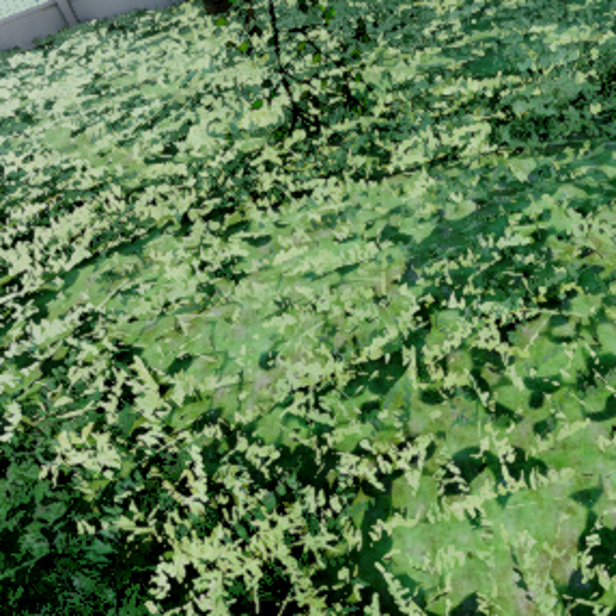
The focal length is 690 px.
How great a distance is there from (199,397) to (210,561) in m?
1.89

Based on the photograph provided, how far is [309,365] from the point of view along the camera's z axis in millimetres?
7824

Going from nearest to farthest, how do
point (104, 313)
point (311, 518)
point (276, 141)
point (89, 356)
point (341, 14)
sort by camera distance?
point (311, 518) < point (89, 356) < point (104, 313) < point (276, 141) < point (341, 14)

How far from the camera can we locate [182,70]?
1651 centimetres

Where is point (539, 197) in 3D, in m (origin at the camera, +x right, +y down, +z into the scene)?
(3.10, -1.47, 8.75)

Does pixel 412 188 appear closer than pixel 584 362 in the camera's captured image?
No

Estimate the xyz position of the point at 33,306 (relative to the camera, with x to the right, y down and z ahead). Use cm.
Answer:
(-364, -13, 1067)

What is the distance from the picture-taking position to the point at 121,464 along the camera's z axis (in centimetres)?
783

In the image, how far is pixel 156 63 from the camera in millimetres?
17384

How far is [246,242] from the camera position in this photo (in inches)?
402

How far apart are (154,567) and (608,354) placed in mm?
4510

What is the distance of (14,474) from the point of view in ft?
26.6

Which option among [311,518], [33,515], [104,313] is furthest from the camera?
[104,313]

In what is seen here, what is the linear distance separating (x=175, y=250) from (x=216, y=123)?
434cm

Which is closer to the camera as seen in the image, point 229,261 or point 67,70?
point 229,261

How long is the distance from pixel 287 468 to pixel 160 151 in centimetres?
851

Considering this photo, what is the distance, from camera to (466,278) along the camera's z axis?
8087mm

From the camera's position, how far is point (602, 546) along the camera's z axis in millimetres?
5437

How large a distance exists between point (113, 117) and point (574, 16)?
9.95 m

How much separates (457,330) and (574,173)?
3.18 metres

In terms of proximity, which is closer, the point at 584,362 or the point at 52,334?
the point at 584,362

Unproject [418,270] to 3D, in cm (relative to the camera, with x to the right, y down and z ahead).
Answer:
(139, -48, 850)

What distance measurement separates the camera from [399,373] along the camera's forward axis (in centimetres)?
742
